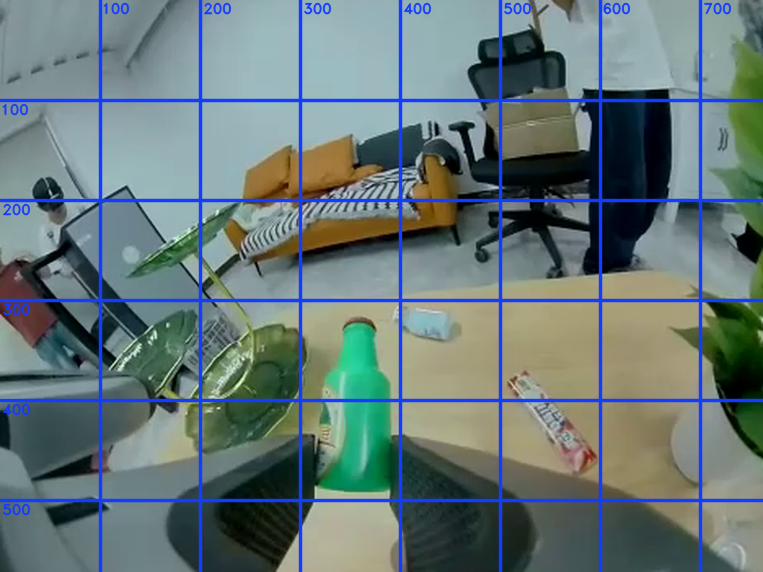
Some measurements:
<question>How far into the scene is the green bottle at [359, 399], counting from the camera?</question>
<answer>11.0cm</answer>
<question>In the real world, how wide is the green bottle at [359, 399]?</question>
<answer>3.3cm</answer>
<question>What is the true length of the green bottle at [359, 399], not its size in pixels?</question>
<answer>8.5cm</answer>
